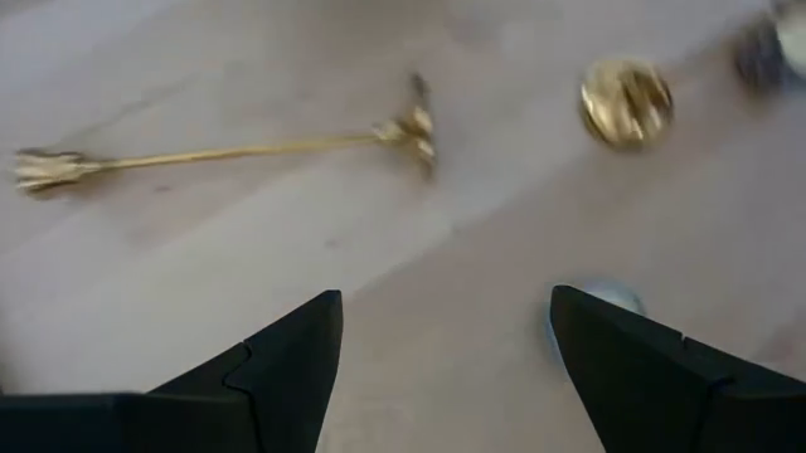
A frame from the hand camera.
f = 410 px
> Find: distance between gripper tips and the gold candlestick located at <48, 170>. Tell me briefly.
Measured at the fingertips, my distance to the gold candlestick located at <48, 170> is 27.0cm.
